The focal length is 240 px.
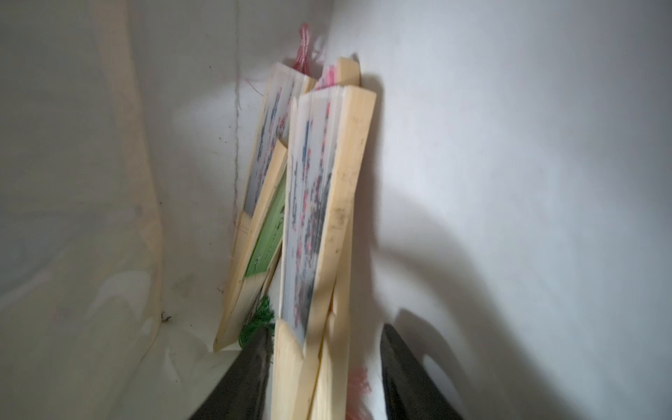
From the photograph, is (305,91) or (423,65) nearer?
(423,65)

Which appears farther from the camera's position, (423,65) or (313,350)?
(313,350)

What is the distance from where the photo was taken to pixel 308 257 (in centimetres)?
10.8

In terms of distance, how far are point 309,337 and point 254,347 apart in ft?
0.117

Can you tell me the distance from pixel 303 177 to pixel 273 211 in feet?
0.222

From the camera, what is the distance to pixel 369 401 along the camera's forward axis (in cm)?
10.9

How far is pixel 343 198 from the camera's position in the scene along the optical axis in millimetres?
96

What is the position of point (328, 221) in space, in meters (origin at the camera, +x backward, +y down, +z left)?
(-0.099, 0.005, 0.000)

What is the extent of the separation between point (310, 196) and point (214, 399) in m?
0.070

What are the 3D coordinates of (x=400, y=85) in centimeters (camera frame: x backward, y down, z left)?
(-8.4, -4.1, -2.6)

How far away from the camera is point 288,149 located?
0.465ft

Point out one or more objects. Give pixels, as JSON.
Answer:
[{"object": "green-folded fan", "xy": [268, 233]}]

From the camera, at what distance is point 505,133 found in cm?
5.3

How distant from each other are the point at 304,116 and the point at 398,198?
5.6 centimetres

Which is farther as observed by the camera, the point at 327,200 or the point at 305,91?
the point at 305,91

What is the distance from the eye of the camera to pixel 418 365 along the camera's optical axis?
0.235ft

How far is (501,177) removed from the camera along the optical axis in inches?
2.15

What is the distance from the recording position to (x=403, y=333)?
9.2 centimetres
